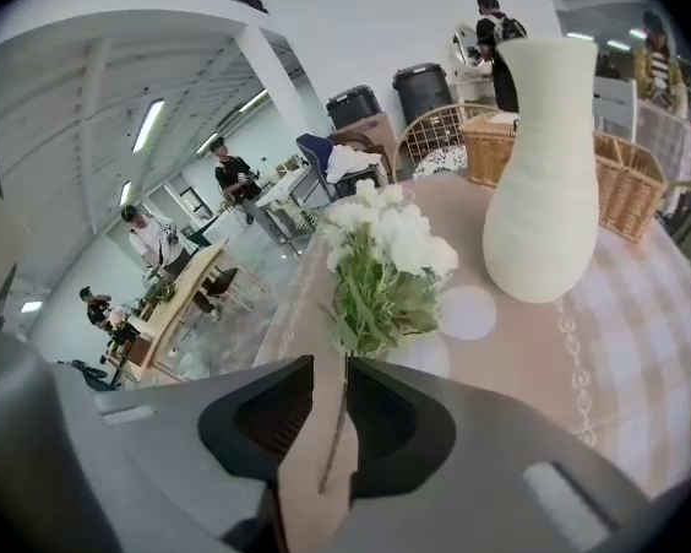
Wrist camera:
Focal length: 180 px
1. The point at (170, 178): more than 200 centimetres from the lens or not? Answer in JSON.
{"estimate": true}
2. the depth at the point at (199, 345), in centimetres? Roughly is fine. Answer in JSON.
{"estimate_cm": 199}
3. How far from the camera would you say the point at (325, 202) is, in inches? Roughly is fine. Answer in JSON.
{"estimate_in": 89}
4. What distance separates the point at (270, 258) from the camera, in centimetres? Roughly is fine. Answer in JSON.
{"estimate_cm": 257}
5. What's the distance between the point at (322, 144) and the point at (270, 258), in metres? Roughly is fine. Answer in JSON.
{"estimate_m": 1.78}
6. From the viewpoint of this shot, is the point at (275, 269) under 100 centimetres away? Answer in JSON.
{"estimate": false}
